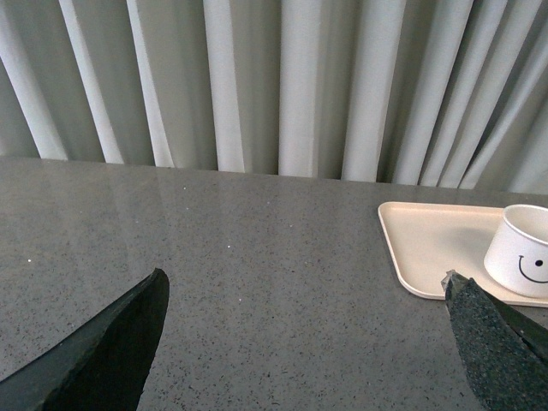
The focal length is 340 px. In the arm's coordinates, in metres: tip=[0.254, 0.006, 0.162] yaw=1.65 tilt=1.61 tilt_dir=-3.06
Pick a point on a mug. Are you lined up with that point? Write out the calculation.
Mug: pixel (516, 257)
Spot straight below the gripper: below the picture
Error right in the picture ≈ 0.287 m
Error up in the picture ≈ 0.248 m
Picture right, in the arm's axes = (cos(yaw), sin(yaw)) = (cos(1.65), sin(1.65)) = (-0.079, 0.997)
Picture up, in the arm's axes = (-sin(yaw), cos(yaw)) = (-0.997, -0.079)
Move = error right × picture right + error up × picture up = 0.287 × (-0.079, 0.997) + 0.248 × (-0.997, -0.079) = (-0.270, 0.267) m
New position = tip + move = (0.254, 0.006) + (-0.270, 0.267) = (-0.016, 0.273) m
Distance to move = √((-0.270)² + 0.267²) = 0.380 m
Lined up (within 0.02 m)? 0.380 ≥ 0.02, so no
